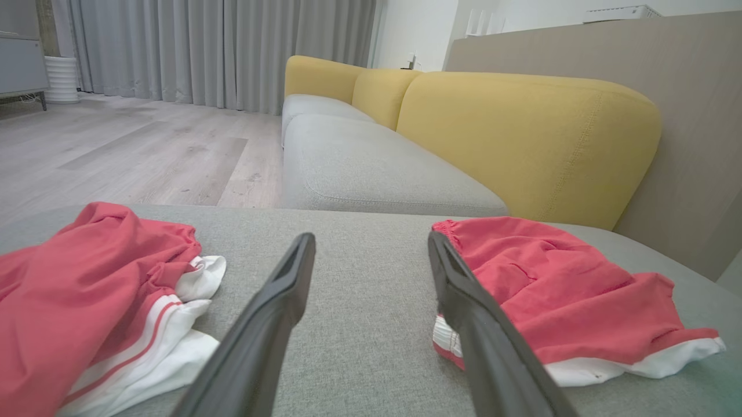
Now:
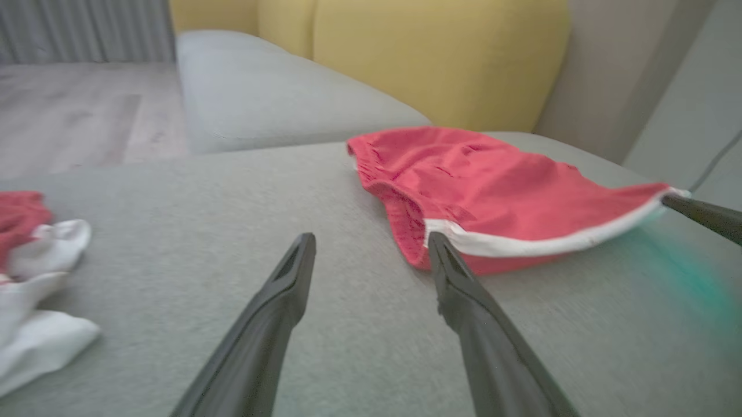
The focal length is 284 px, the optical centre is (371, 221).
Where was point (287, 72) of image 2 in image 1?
[376, 142]
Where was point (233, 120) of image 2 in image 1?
[328, 180]
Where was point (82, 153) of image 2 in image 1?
[193, 180]
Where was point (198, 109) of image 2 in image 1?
[300, 166]
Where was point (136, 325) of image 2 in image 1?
hidden
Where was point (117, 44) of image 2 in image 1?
[237, 97]
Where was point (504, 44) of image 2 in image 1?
[589, 143]
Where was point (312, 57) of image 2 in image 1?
[395, 128]
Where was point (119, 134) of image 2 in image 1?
[224, 169]
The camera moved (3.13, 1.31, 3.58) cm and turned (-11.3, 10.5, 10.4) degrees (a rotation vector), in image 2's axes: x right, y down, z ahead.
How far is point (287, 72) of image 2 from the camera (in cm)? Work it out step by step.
In image 1: (376, 142)
Lens distortion: small
With the camera's turn undone = (376, 142) rotated by (11.3, -10.5, -10.4) degrees = (301, 81)
Disparity in x = 301 - 287 = 14 px
Pixels from centre = 301 - 371 = -70 px
Depth = (focal length * move right - pixels from centre * move ahead) / disparity = (284 * 3.13 - (-70) * 3.58) / 14 = (888.92 - (-250.6)) / 14 = 1139.52 / 14 = 81.4 cm
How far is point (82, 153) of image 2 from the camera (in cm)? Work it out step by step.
In image 1: (193, 180)
Lens distortion: too large to triangulate
Estimated depth ≈ 105.8 cm
